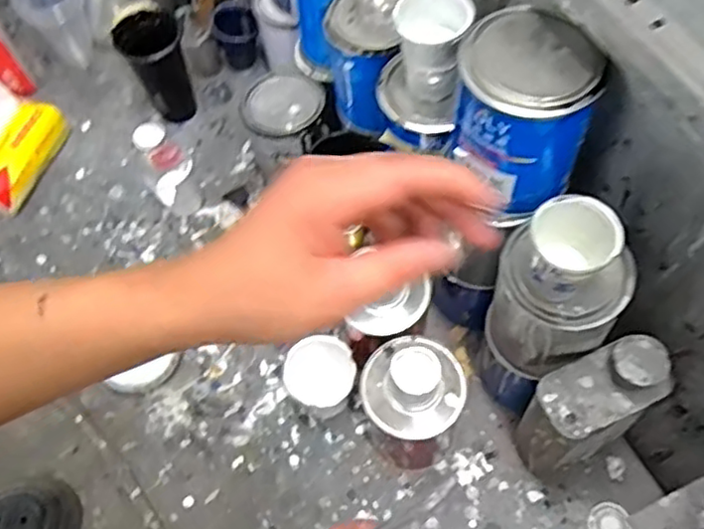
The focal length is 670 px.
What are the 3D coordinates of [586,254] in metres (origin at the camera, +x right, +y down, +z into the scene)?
(0.181, -0.008, 0.508)

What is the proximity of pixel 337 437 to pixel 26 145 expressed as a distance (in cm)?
58.9

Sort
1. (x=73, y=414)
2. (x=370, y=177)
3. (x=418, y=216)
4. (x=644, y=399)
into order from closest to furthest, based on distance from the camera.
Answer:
1. (x=370, y=177)
2. (x=418, y=216)
3. (x=644, y=399)
4. (x=73, y=414)

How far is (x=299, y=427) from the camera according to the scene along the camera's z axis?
0.760m

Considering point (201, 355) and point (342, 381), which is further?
point (201, 355)

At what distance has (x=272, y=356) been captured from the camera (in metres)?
0.806

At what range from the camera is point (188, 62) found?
1010mm

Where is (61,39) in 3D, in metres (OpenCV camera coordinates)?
(-0.452, -0.350, 1.059)

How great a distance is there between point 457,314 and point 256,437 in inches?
10.58

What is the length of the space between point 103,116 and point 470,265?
2.064 ft

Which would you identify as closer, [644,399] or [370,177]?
[370,177]

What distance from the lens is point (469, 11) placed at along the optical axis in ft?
1.847

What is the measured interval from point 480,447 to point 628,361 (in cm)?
23.6

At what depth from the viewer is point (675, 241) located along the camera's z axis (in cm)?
50.8

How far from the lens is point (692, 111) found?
0.389 metres

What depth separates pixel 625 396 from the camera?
57.1 centimetres

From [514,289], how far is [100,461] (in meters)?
0.513

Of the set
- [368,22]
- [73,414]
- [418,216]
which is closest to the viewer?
[418,216]

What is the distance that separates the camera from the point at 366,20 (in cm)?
69.3

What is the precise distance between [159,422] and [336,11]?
49.7 cm

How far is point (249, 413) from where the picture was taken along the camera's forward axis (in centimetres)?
77.7

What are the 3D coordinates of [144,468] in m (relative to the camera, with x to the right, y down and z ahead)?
(-0.232, 0.228, 0.757)

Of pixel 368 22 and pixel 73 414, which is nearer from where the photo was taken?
pixel 368 22
